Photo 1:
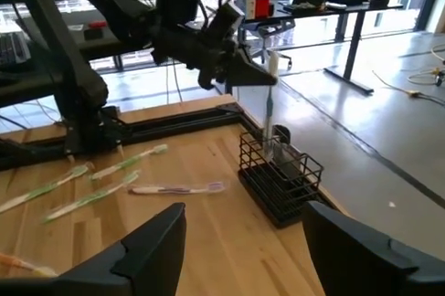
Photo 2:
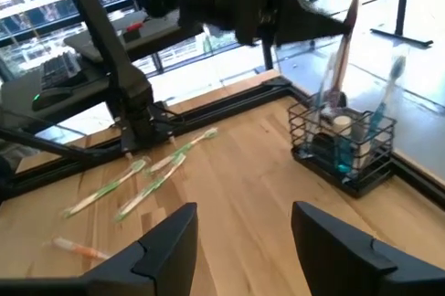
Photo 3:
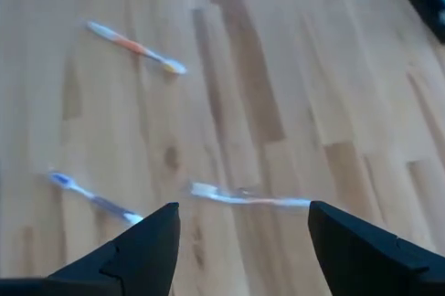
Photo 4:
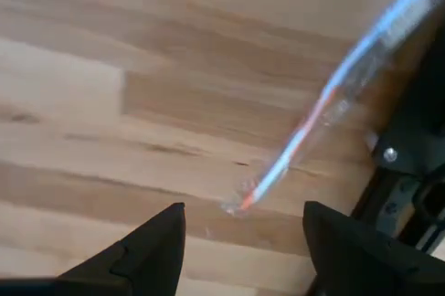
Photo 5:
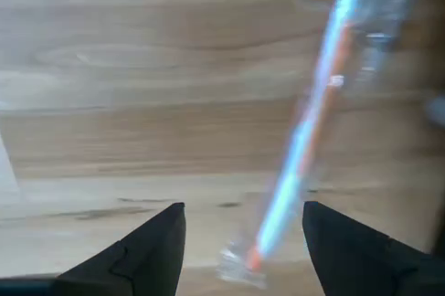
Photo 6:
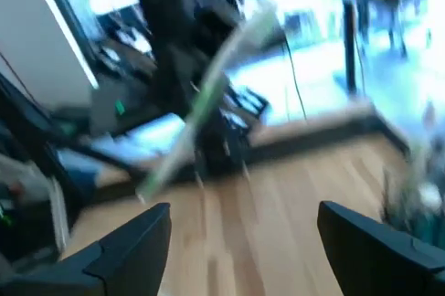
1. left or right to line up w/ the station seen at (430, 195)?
right
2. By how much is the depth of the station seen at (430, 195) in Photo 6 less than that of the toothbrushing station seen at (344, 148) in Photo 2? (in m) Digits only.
0.073
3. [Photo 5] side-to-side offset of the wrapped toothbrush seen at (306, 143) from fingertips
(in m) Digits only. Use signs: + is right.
0.028
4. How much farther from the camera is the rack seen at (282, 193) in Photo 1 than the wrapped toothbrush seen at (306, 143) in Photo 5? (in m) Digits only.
0.392
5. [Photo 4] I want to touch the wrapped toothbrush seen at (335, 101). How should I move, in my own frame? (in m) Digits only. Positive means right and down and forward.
0.071, -0.021, 0.117
